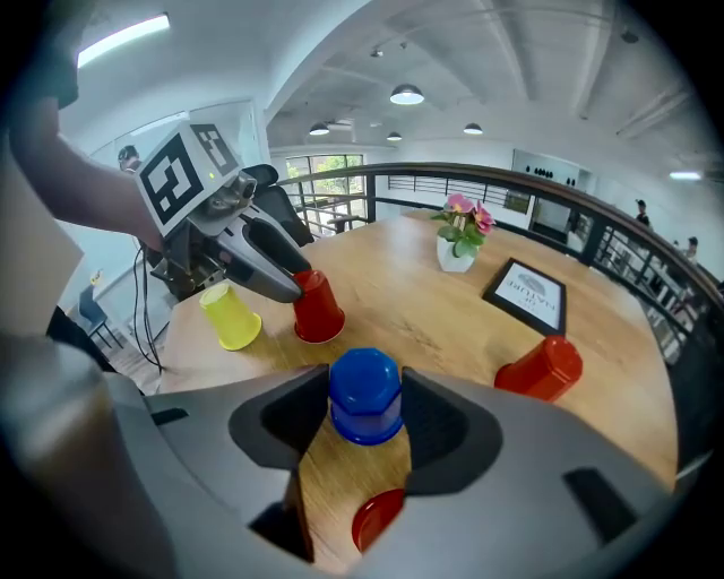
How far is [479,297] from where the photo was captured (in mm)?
264

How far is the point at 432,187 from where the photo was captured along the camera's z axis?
5.200 meters

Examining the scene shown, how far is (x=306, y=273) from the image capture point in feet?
0.672

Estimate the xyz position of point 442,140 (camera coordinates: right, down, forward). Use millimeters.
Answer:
(2379, -4486, 4081)

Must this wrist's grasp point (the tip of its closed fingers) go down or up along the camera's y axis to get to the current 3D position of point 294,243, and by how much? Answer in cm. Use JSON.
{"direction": "up", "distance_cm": 11.0}

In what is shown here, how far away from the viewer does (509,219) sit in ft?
11.536

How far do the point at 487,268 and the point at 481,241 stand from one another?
0.127 metres

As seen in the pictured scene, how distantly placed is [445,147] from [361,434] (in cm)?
649.9

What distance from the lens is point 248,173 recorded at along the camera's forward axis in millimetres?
804

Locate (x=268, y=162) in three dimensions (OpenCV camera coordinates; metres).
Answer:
(-1.465, -1.862, 2.041)

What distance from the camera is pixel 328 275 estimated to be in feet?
1.133

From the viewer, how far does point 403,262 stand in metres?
0.367

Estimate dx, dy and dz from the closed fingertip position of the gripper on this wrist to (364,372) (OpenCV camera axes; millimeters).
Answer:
(6, 10, 10)

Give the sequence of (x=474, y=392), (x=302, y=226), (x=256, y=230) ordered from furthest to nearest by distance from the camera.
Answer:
(x=302, y=226) > (x=256, y=230) > (x=474, y=392)

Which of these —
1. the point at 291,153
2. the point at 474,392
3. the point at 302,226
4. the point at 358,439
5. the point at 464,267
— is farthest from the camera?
the point at 291,153

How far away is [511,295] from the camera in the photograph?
0.816 ft

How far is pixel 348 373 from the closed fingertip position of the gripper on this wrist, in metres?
0.016

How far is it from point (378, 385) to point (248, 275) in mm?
141

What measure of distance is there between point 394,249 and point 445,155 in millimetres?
6110

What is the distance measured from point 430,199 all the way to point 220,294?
6.469 m

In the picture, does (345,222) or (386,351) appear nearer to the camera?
(386,351)

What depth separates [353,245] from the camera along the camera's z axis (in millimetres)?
453

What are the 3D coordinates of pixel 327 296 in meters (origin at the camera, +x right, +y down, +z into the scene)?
(-0.046, 0.014, 0.203)

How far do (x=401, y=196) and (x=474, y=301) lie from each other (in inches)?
267.23

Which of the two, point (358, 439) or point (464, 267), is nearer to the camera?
point (358, 439)

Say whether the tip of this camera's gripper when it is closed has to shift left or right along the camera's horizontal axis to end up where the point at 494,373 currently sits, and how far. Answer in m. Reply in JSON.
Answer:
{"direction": "right", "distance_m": 0.160}

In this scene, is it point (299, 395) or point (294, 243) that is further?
point (294, 243)
